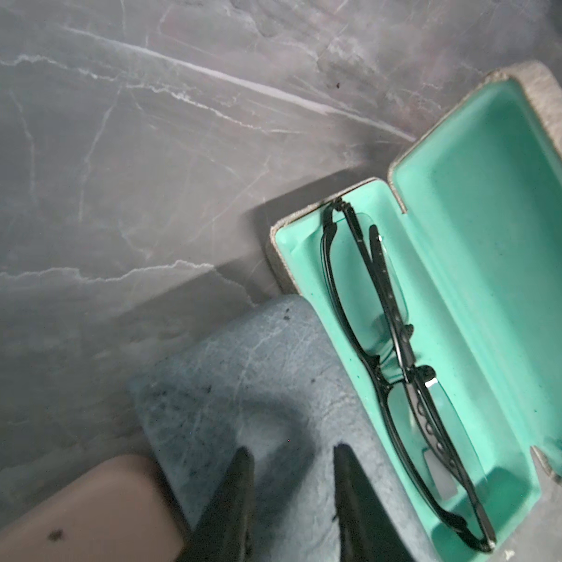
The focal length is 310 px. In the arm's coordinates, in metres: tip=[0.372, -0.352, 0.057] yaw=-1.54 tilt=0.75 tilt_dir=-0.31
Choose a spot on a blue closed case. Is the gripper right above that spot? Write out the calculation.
Blue closed case: pixel (243, 389)
Going straight down, the gripper lands at: (299, 453)
Offset right in the image: about -0.017 m
Offset up in the image: about 0.019 m
Image right, in the arm's axes = (cos(yaw), sin(yaw)) = (cos(-1.54), sin(-1.54)) = (0.031, -1.000)
Image up, in the arm's axes = (-sin(yaw), cos(yaw)) = (1.000, 0.031)
Move = offset right * image right + offset up * image up = -0.017 * (0.031, -1.000) + 0.019 * (1.000, 0.031) = (0.018, 0.018) m
Target = tip + move = (0.372, -0.352) + (0.018, 0.018) = (0.390, -0.334) m
Length of the move = sqrt(0.018^2 + 0.018^2) = 0.025 m
Lined up (within 0.02 m)? 0.025 >= 0.02, so no
